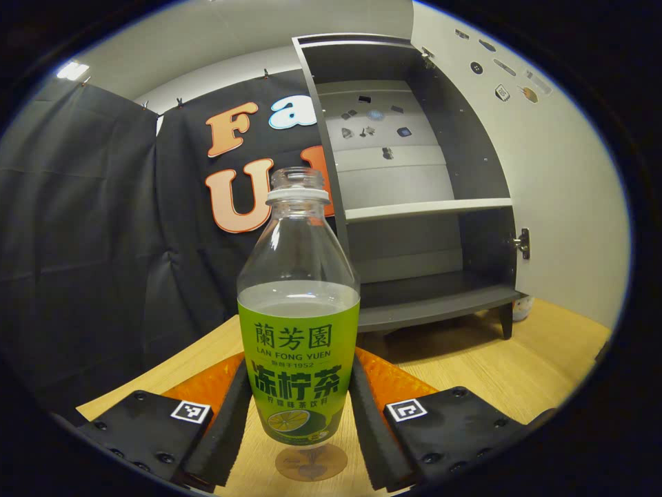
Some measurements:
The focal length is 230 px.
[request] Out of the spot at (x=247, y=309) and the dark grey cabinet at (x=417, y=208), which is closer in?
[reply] spot at (x=247, y=309)
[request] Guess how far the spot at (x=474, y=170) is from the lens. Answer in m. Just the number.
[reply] 0.440
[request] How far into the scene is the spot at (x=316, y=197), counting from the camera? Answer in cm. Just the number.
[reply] 11.1
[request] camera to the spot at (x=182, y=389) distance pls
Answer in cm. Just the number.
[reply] 6.9
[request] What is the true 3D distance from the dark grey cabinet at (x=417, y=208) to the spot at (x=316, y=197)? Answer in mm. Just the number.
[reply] 263
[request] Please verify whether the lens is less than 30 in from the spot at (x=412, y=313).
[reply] Yes.
